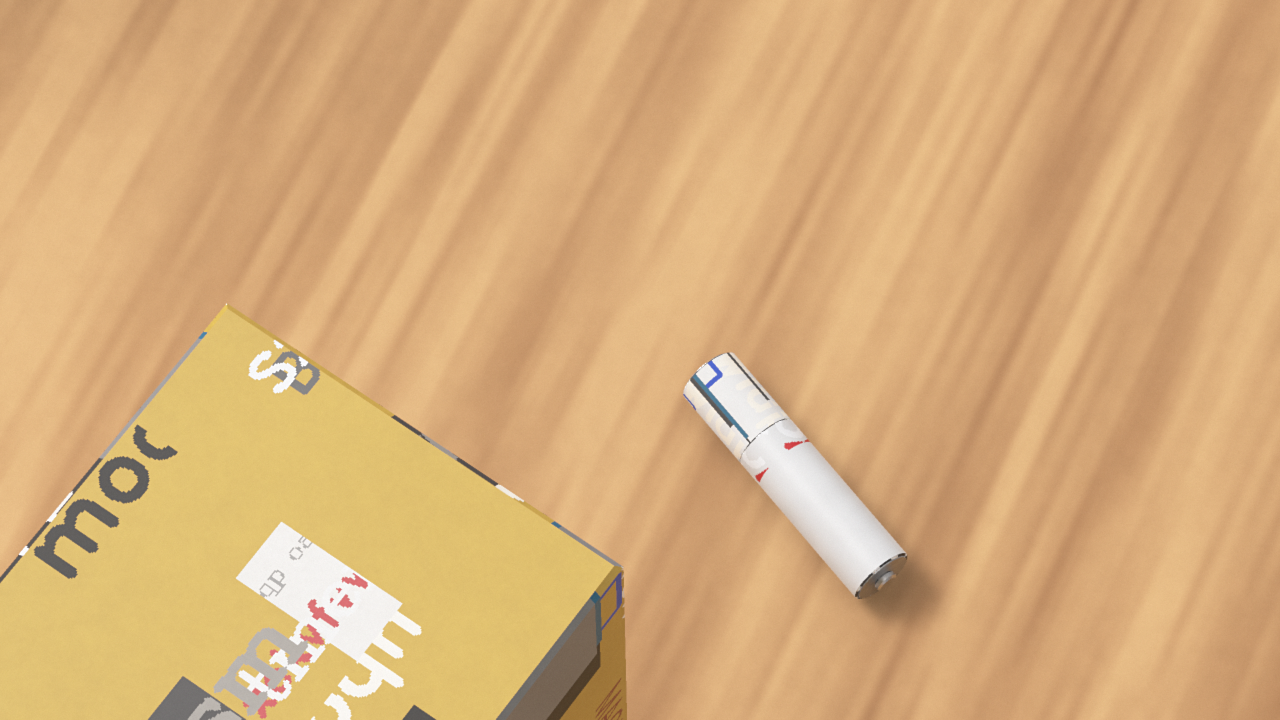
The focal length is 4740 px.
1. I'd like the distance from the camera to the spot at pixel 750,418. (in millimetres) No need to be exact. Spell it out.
seven hundred forty-one millimetres
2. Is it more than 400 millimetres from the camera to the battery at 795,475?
yes
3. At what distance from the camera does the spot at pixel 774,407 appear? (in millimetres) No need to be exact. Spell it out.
seven hundred forty-three millimetres
